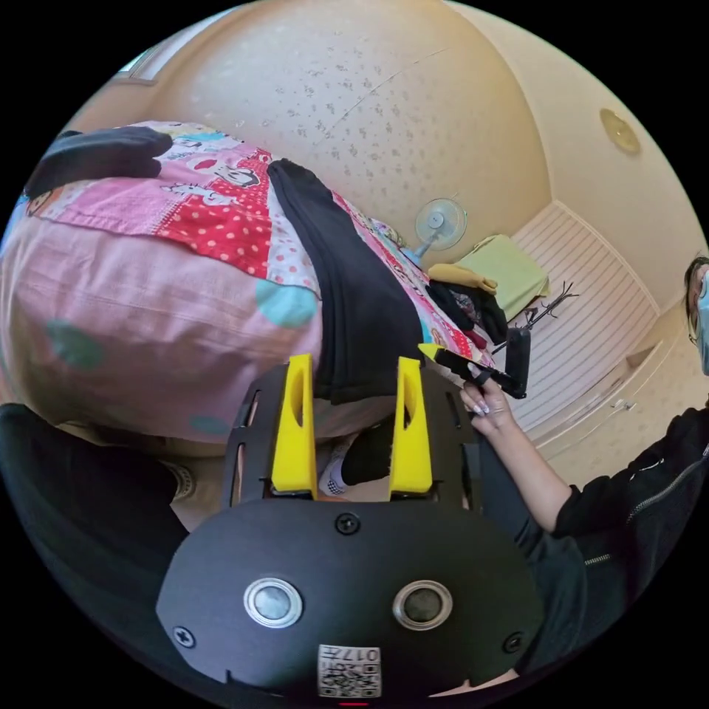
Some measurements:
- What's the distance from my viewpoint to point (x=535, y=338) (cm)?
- 154.8cm
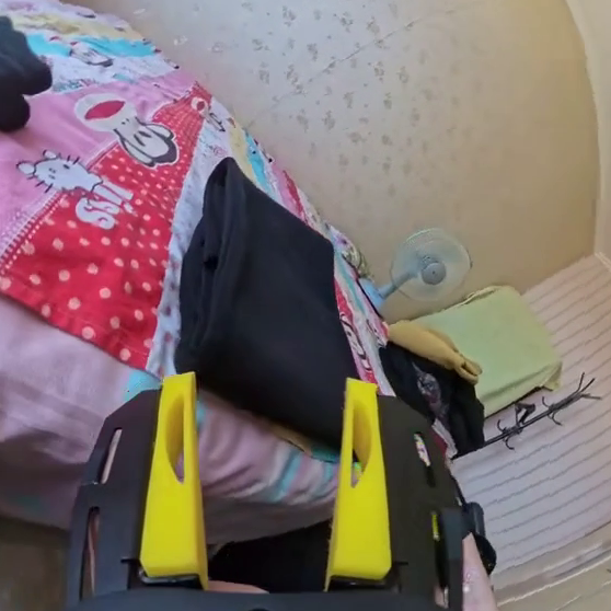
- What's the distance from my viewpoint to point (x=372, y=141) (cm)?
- 150.6cm
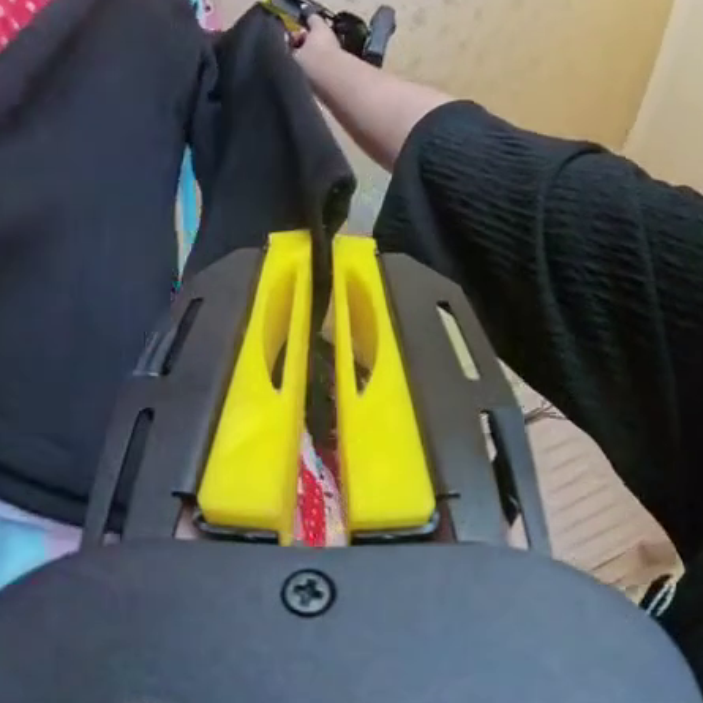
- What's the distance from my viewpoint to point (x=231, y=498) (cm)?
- 6.9cm
